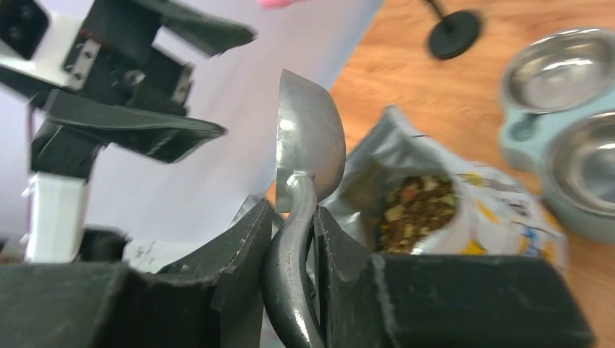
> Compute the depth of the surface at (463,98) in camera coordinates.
56.3 centimetres
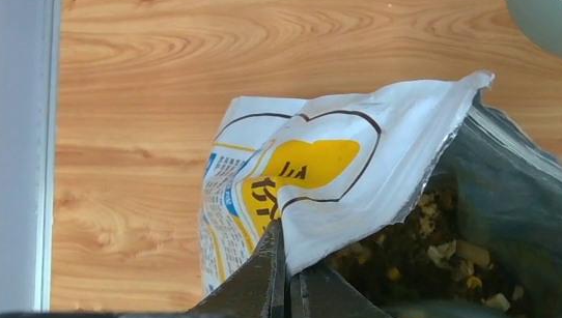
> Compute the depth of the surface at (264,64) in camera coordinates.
44.3 centimetres
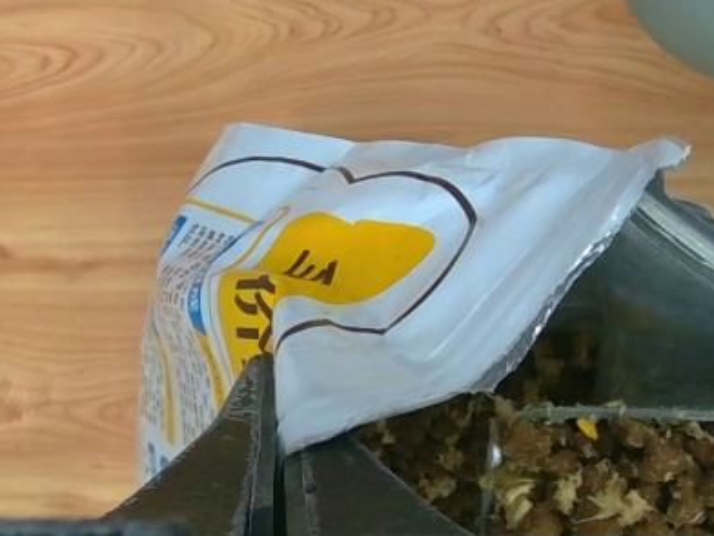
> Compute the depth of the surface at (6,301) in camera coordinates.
44.5 centimetres
